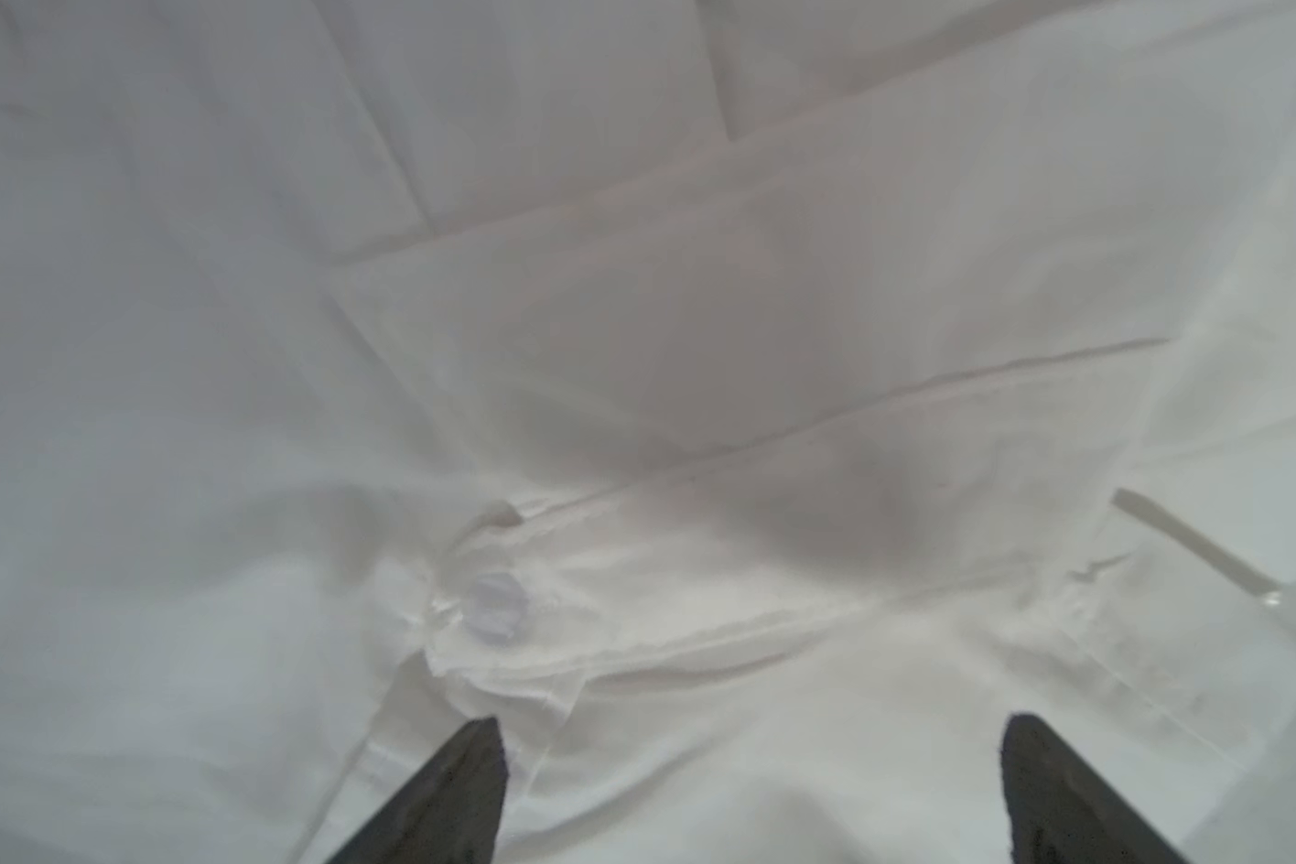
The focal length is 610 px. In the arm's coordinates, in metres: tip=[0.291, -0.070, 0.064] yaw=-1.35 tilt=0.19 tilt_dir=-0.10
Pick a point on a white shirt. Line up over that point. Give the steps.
White shirt: pixel (739, 364)
Spot straight below the gripper: (673, 572)
Error right in the image ≈ 0.012 m
Error up in the image ≈ 0.041 m
Image right, in the arm's axes = (cos(yaw), sin(yaw)) = (cos(-1.35), sin(-1.35)) = (0.219, -0.976)
Image up, in the arm's axes = (-sin(yaw), cos(yaw)) = (0.976, 0.219)
Move = error right × image right + error up × image up = 0.012 × (0.219, -0.976) + 0.041 × (0.976, 0.219) = (0.043, -0.003) m
Goal = tip + move = (0.291, -0.070) + (0.043, -0.003) = (0.334, -0.073) m
Distance to move = √(0.043² + (-0.003)²) = 0.043 m
Lined up before moving (within 0.02 m)? 0.043 ≥ 0.02, so no
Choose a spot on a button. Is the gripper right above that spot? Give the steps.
Button: pixel (493, 603)
Spot straight below the gripper: (673, 572)
Error right in the image ≈ -0.037 m
Error up in the image ≈ -0.007 m
Image right, in the arm's axes = (cos(yaw), sin(yaw)) = (cos(-1.35), sin(-1.35)) = (0.219, -0.976)
Image up, in the arm's axes = (-sin(yaw), cos(yaw)) = (0.976, 0.219)
Move = error right × image right + error up × image up = -0.037 × (0.219, -0.976) + (-0.007) × (0.976, 0.219) = (-0.015, 0.035) m
Goal = tip + move = (0.291, -0.070) + (-0.015, 0.035) = (0.276, -0.035) m
Distance to move = √((-0.015)² + 0.035²) = 0.038 m
Lined up (within 0.02 m)? 0.038 ≥ 0.02, so no
